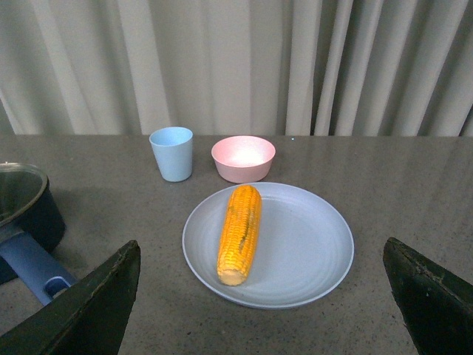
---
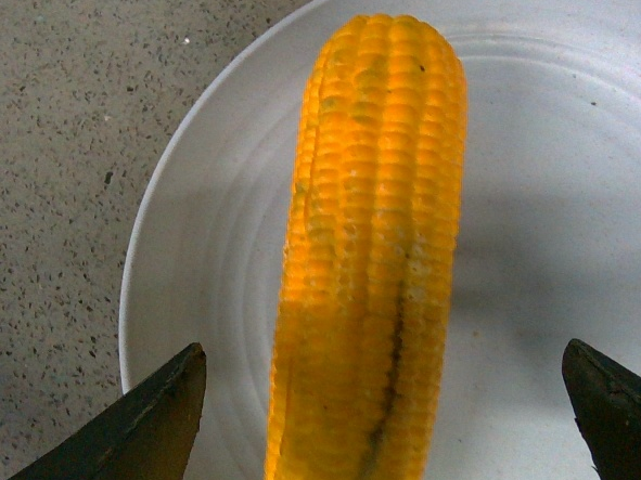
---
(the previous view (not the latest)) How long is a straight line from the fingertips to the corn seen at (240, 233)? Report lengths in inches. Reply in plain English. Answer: Roughly 10.6 inches.
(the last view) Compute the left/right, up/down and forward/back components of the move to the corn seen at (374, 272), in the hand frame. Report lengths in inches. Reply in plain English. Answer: I'd say 0.1 inches left, 0.6 inches up and 0.4 inches forward.
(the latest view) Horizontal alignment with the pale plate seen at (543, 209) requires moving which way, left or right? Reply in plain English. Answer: That's right.
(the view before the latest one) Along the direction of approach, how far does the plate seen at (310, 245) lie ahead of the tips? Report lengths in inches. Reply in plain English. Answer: 9.2 inches or so.
